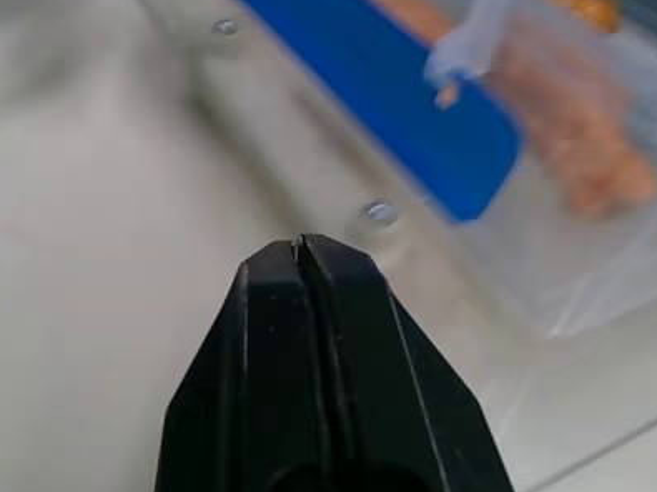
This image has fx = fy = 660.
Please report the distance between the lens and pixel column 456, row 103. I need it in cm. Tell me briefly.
The distance from the camera to pixel column 456, row 103 is 14.9 cm.
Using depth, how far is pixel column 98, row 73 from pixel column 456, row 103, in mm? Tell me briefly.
The distance from pixel column 98, row 73 to pixel column 456, row 103 is 162 mm.
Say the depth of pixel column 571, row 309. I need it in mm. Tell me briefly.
Pixel column 571, row 309 has a depth from the camera of 177 mm.
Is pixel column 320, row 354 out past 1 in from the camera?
Yes
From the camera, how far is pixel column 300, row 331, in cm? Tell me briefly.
The range from the camera to pixel column 300, row 331 is 7.0 cm.
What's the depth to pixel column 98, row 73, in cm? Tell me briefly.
Pixel column 98, row 73 has a depth from the camera of 25.2 cm.
